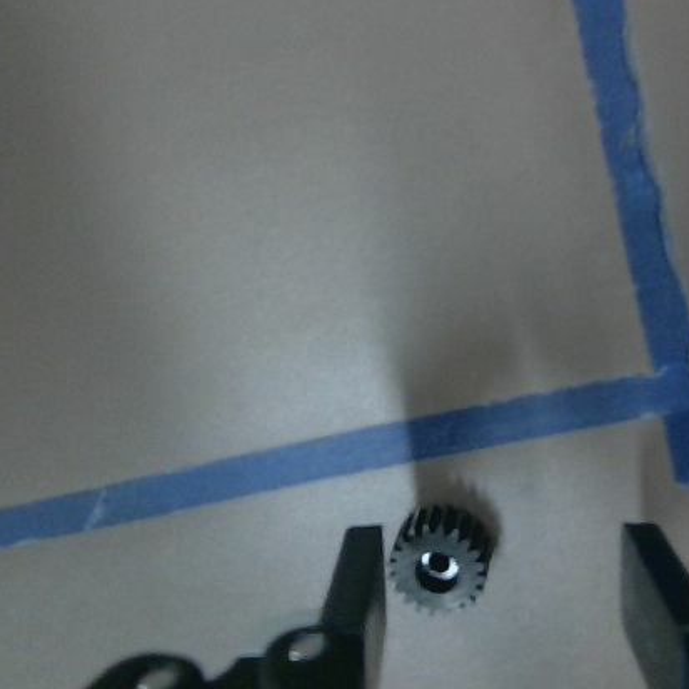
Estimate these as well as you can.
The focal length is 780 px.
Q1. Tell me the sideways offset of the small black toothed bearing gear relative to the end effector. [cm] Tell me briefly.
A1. Close to 1.2 centimetres left.

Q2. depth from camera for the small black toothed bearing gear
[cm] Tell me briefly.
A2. Roughly 16.8 centimetres from the viewpoint.

